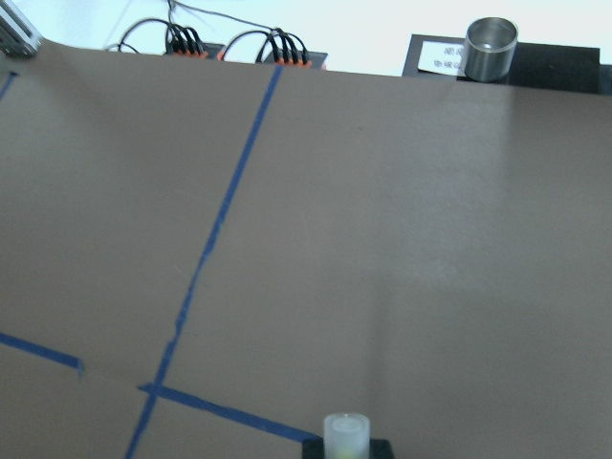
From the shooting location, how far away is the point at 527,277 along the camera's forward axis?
402 millimetres

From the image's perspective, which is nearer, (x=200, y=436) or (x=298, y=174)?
(x=200, y=436)

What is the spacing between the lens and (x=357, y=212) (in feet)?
1.503

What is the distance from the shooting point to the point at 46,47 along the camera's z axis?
0.655 metres

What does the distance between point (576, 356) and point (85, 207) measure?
527mm

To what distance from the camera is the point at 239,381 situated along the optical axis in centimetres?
40.9

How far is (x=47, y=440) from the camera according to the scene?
0.416 metres

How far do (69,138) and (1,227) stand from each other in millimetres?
137

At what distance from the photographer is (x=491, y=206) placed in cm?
43.6

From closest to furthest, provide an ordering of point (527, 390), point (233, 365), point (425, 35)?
point (527, 390), point (233, 365), point (425, 35)

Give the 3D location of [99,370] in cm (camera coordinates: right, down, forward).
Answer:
(-20.5, 14.1, 43.6)

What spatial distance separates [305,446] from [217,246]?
0.327 meters

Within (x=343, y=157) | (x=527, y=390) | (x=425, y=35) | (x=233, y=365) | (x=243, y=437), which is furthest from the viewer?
(x=425, y=35)

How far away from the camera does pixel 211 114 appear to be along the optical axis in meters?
0.547

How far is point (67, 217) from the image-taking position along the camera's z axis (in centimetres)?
52.1

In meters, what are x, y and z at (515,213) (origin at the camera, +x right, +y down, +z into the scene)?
(0.202, -0.014, 0.428)

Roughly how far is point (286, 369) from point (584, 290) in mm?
275

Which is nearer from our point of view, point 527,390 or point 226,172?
point 527,390

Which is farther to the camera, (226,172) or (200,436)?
(226,172)

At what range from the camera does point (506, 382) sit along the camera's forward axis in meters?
0.370

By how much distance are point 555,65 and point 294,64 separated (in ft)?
1.093

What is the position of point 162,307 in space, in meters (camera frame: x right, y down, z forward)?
(-0.148, 0.081, 0.453)

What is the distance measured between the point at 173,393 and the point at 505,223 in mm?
355
